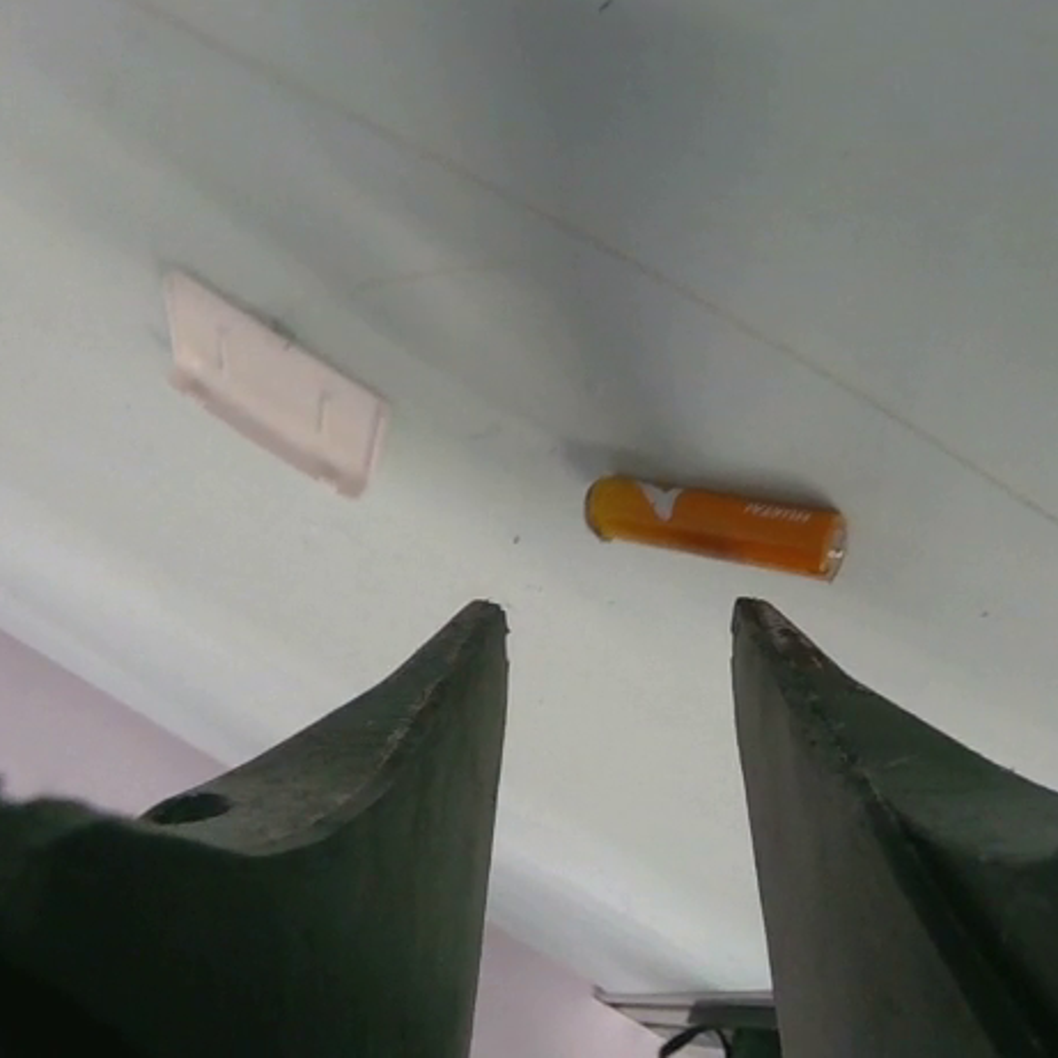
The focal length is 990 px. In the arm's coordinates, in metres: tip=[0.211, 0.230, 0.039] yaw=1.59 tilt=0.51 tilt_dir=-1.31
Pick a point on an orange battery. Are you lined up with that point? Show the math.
Orange battery: pixel (714, 524)
Spot straight below the gripper: (678, 531)
Offset right in the image ≈ 0.006 m
Offset up in the image ≈ 0.004 m
Image right, in the arm's axes = (cos(yaw), sin(yaw)) = (cos(1.59), sin(1.59)) = (-0.019, 1.000)
Image up, in the arm's axes = (-sin(yaw), cos(yaw)) = (-1.000, -0.019)
Move = offset right × image right + offset up × image up = 0.006 × (-0.019, 1.000) + 0.004 × (-1.000, -0.019) = (-0.004, 0.006) m
Goal = tip + move = (0.211, 0.230) + (-0.004, 0.006) = (0.207, 0.236) m
Length of the move = √((-0.004)² + 0.006²) = 0.007 m
Lined up (within 0.02 m)? 0.007 < 0.02, so yes
